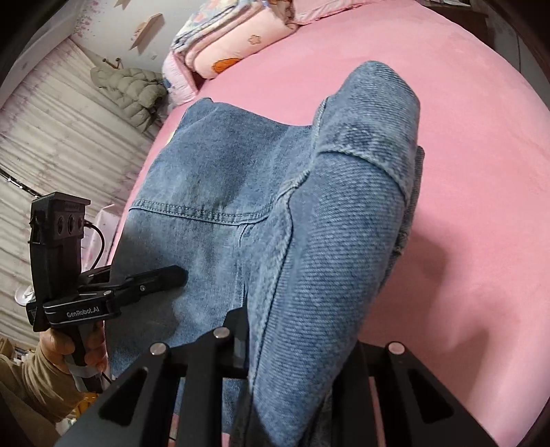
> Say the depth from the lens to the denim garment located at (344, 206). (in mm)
roughly 59 millimeters
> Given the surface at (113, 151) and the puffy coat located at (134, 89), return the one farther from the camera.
the surface at (113, 151)
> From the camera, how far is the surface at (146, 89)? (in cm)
roughly 120.2 centimeters
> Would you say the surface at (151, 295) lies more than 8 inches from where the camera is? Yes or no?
no
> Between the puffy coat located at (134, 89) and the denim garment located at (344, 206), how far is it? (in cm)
roughly 201.5 centimeters
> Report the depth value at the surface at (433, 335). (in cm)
roughly 14.0 centimeters
